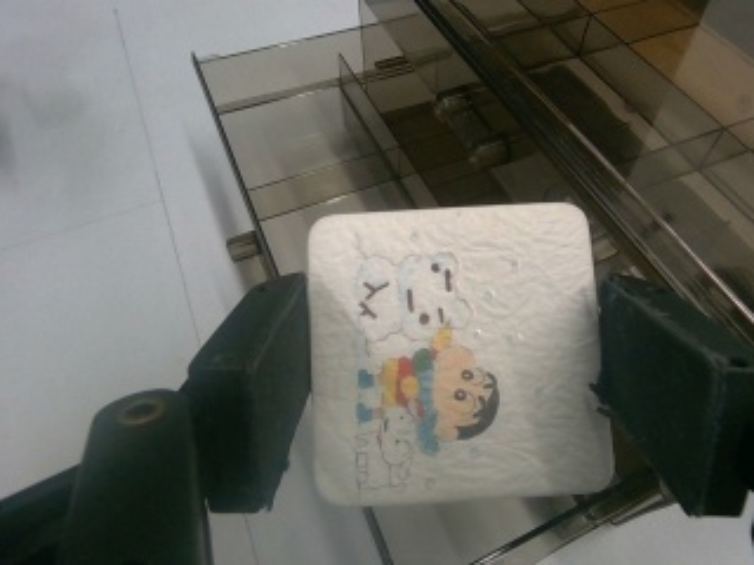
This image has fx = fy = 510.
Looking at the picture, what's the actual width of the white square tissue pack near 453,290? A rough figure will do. 5 centimeters.
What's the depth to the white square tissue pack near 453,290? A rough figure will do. 8 centimeters.
